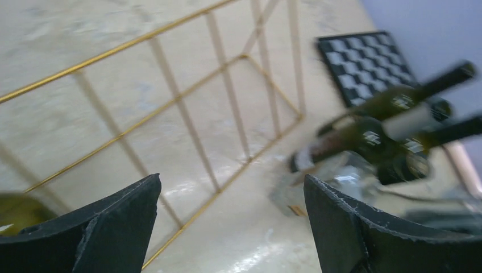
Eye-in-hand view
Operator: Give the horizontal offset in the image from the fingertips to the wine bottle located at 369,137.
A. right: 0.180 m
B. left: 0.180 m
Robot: A
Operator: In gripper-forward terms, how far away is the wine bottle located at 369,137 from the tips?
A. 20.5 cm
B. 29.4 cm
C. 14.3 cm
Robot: C
